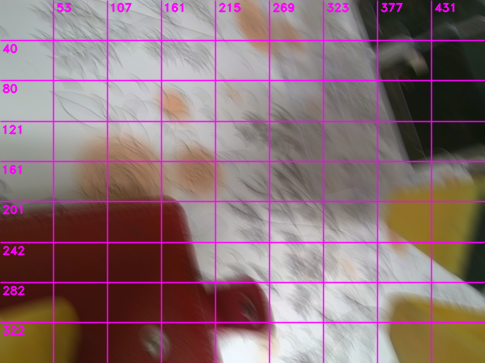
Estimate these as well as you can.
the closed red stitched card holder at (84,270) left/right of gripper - Left.
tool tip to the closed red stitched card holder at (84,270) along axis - 1.4 centimetres.
